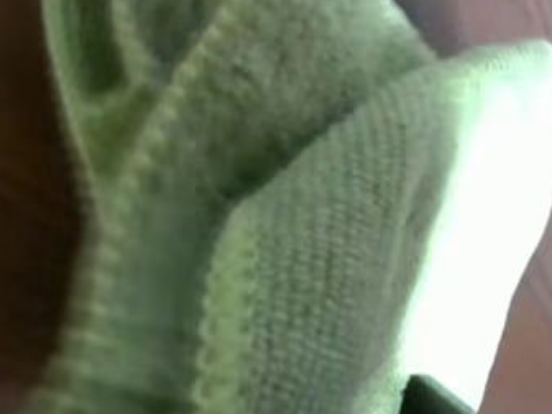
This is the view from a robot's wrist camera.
(1) hey which is further back, the spot at (189, 312) or the spot at (480, 15)
Solution: spot at (480, 15)
(2) how far away is the spot at (87, 368) from the spot at (101, 66)
Use inches. Round it. Number only.
Solution: 2
